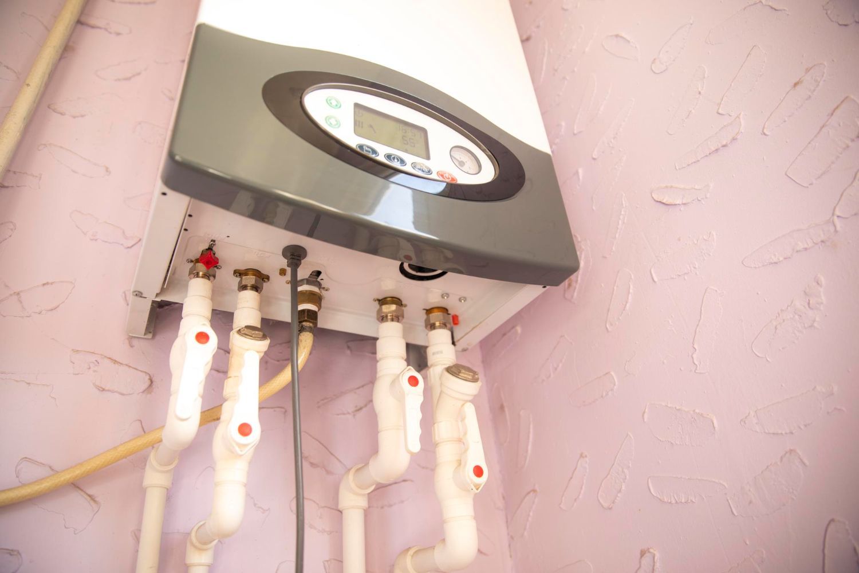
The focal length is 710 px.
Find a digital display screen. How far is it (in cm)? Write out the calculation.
Pixel: (391, 132)
Edge pixels: (355, 115), (429, 148)
Apparent size = sqrt((429 - 355)**2 + (148 - 115)**2) = 81 px
Actual size ~ 7.7 cm
Distance = focal length * actual size / apparent size = 710 * 7.7 / 81 = 67.5 cm
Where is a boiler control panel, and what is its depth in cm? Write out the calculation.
Pixel: (398, 135)
Edge pixels: (303, 95), (496, 175)
Apparent size = sqrt((496 - 303)**2 + (175 - 95)**2) = 209 px
Actual size ~ 19.9 cm
Distance = focal length * actual size / apparent size = 710 * 19.9 / 209 = 67.6 cm
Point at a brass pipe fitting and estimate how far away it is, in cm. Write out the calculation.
Pixel: (310, 299)
Edge pixels: (307, 324), (314, 271)
Apparent size = sqrt((314 - 307)**2 + (324 - 271)**2) = 53 px
Actual size ~ 5.4 cm
Distance = focal length * actual size / apparent size = 710 * 5.4 / 53 = 72.3 cm
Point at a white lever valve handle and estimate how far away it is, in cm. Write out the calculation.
Pixel: (247, 406)
Edge pixels: (240, 452), (252, 350)
Apparent size = sqrt((252 - 240)**2 + (452 - 350)**2) = 103 px
Actual size ~ 8.5 cm
Distance = focal length * actual size / apparent size = 710 * 8.5 / 103 = 58.6 cm
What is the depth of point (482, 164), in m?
0.723
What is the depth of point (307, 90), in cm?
64.3
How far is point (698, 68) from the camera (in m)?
0.744
